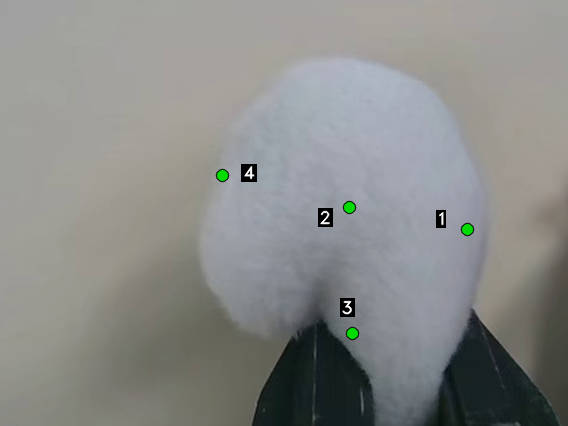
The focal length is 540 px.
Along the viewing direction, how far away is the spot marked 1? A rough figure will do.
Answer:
71 millimeters
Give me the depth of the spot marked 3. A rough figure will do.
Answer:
68 millimeters
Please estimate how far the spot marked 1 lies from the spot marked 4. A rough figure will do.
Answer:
35 millimeters
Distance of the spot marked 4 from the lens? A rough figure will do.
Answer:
79 millimeters
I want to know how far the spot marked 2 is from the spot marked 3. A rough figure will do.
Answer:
16 millimeters
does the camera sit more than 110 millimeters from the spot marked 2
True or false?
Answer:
false
